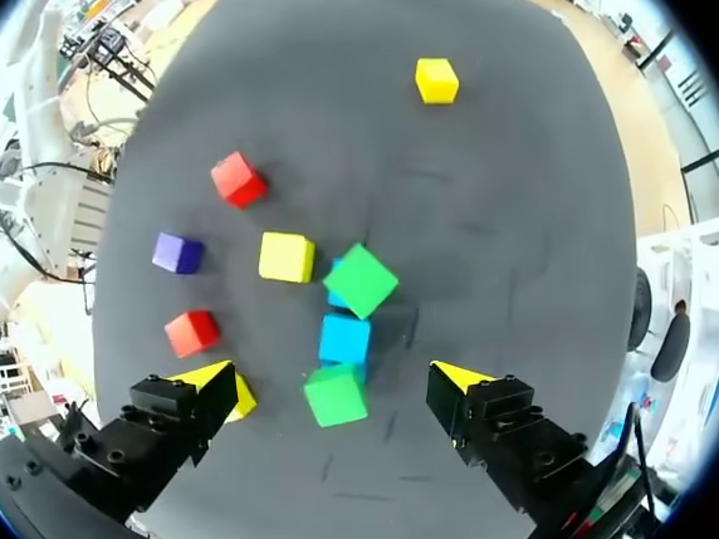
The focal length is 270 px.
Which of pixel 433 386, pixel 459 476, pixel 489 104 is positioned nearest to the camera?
pixel 433 386

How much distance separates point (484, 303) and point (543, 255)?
0.08m

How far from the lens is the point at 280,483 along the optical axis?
0.19 meters

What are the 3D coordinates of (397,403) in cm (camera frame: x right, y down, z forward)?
(3.3, 10.9, 19.5)

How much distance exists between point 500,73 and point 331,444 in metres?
0.42

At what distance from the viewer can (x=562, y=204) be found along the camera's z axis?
0.20 m

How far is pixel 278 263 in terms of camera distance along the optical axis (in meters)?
0.18

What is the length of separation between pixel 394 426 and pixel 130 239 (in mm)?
332

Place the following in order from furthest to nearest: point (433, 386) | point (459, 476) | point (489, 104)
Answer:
point (489, 104) > point (459, 476) > point (433, 386)

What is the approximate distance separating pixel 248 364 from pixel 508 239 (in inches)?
9.67

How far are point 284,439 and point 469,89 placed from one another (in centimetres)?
38.2

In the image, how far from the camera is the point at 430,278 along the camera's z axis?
0.20m

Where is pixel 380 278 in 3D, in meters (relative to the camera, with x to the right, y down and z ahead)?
(0.011, 0.005, 0.145)

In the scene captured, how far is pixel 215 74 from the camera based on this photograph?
0.22m

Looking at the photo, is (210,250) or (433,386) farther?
(210,250)

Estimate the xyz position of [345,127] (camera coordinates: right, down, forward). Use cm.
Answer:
(-1.1, -12.5, 21.1)

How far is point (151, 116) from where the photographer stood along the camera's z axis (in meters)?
0.22

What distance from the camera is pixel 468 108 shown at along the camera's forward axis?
0.21 meters

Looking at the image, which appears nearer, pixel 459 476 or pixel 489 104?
pixel 459 476

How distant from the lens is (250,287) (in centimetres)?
20.5

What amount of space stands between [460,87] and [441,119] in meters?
0.06

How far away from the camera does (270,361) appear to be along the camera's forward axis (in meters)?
0.20
